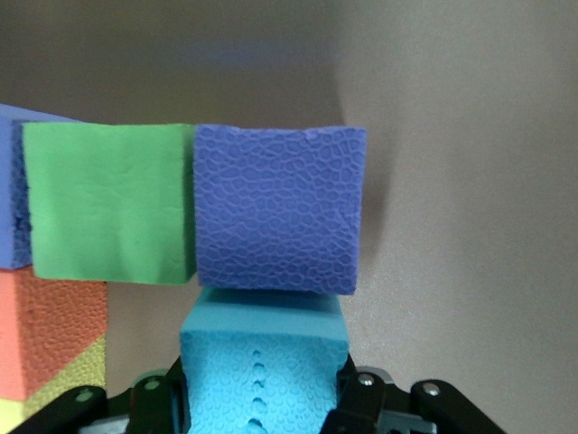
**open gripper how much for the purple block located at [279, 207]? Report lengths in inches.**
2 in.

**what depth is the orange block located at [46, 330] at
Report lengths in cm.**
15 cm.

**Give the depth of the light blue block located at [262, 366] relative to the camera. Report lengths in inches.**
5 in.

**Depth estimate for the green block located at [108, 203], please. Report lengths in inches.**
5 in.

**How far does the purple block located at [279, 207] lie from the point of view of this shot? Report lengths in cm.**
12 cm.

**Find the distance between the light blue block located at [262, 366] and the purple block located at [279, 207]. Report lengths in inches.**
2 in.

